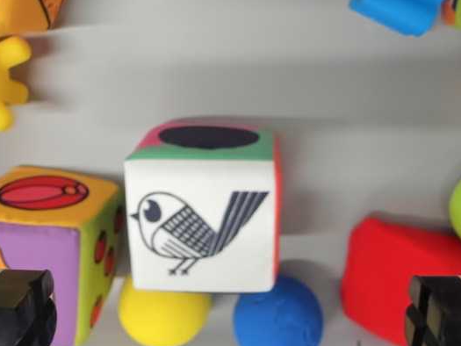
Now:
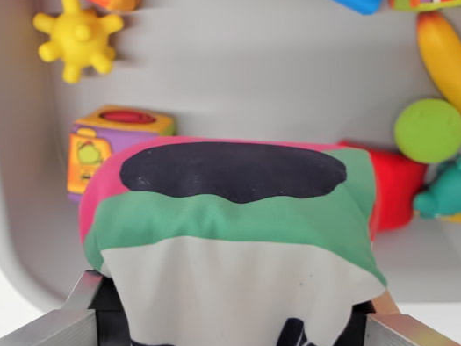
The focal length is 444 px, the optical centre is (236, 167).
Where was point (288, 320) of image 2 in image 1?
out of view
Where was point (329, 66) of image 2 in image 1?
[350, 110]
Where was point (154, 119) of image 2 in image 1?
[86, 192]
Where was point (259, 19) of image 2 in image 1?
[244, 41]
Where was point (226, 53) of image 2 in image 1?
[196, 91]
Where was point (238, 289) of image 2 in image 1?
out of view
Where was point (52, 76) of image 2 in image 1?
out of view
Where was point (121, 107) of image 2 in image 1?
[41, 170]
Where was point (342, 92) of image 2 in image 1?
[369, 147]
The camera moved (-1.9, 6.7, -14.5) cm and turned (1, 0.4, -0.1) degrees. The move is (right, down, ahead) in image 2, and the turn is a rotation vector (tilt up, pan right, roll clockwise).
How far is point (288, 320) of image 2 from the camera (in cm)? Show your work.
Match in image 1: out of view, so can't triangulate
Estimated depth ≈ 8.7 cm
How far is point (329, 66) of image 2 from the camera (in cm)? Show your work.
Match in image 1: (350, 110)
Lens distortion: small
With the camera's turn undone = (350, 110) rotated by (-1, -0.4, 0.1) degrees = (347, 118)
Parallax in y = 118 - 66 = 52 px
Pixels from centre = 118 - 167 = -49 px
Depth = (focal length × move down - pixels from centre × move ahead) / parallax = (444 × 6.7 - (-49) × (-14.5)) / 52 = (2974.8 - 710.5) / 52 = 2264.3 / 52 = 43.5 cm
